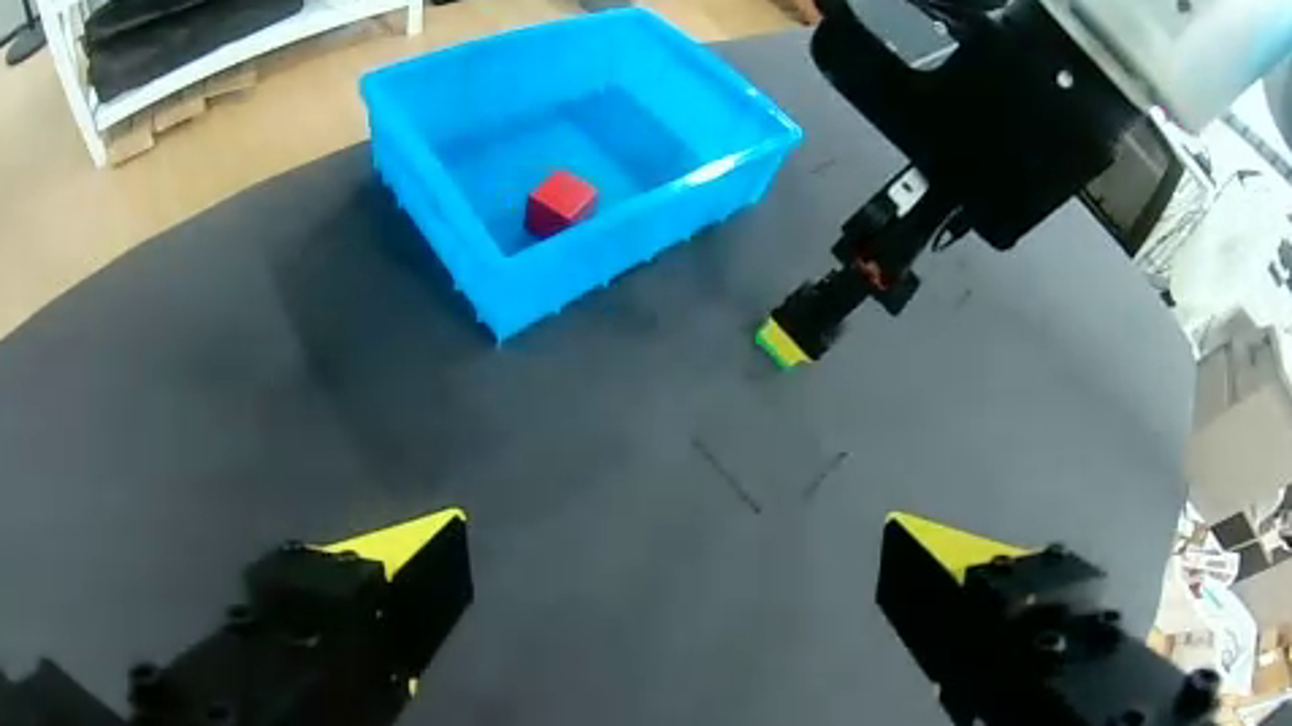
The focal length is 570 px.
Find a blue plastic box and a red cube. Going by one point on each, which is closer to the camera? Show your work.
Blue plastic box: pixel (613, 98), depth: about 42.4 cm
Red cube: pixel (559, 199), depth: about 31.0 cm
Comparison: 31.0 < 42.4
Closer: red cube
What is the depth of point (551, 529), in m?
0.241
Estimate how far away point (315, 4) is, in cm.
129.2
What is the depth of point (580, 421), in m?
0.277
